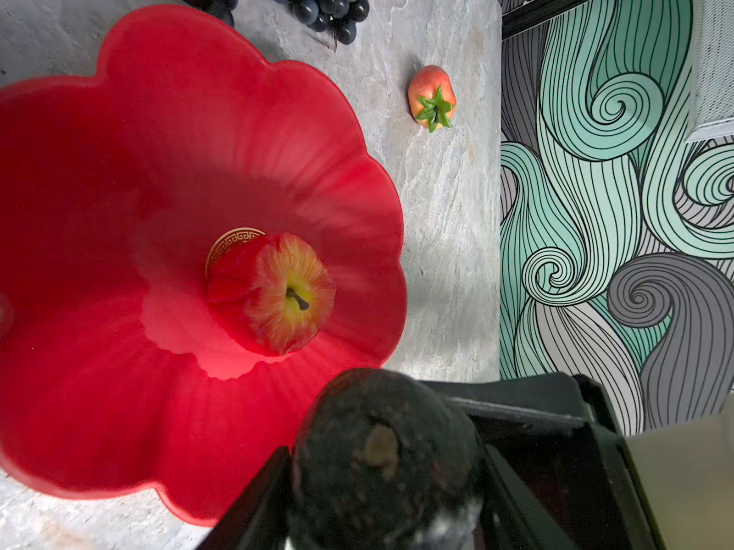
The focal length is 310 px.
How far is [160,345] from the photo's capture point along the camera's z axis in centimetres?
18.5

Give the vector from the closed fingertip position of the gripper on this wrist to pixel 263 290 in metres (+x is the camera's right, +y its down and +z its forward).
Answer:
(-0.060, -0.044, 0.073)

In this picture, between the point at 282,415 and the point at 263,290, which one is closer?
the point at 263,290

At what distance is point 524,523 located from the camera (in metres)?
0.061

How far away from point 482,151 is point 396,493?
1.874 ft

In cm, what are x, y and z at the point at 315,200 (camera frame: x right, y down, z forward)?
(-4.2, -5.8, 25.9)

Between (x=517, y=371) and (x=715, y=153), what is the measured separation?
482 millimetres

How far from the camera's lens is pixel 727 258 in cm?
46.0

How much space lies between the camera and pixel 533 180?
63.7 cm

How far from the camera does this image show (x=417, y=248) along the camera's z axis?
0.391 metres

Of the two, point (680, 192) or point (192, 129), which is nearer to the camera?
point (192, 129)

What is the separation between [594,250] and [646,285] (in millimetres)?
98

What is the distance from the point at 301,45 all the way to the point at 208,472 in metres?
0.294

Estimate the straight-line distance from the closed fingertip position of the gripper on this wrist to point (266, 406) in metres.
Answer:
0.151

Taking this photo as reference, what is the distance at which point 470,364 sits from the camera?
506 mm

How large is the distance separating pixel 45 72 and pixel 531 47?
0.774 metres

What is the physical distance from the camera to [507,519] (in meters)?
0.066

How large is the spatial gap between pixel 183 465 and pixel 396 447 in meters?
0.147

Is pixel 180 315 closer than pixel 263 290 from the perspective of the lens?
No

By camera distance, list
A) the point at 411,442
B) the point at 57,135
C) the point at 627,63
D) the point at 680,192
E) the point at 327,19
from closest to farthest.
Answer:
the point at 411,442 < the point at 57,135 < the point at 327,19 < the point at 680,192 < the point at 627,63

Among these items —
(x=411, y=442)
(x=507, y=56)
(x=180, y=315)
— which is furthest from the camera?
(x=507, y=56)

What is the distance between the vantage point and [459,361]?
0.477 m

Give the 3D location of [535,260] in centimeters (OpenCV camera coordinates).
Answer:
(35.8, -2.9, 64.0)

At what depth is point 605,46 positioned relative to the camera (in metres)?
0.556

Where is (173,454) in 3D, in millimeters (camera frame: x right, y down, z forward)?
(-98, 86, 161)

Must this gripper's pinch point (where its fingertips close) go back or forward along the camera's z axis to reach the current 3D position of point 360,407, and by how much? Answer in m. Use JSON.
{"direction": "back", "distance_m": 0.020}

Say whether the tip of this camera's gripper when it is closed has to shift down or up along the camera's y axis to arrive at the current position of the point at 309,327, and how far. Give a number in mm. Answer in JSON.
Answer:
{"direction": "up", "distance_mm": 23}
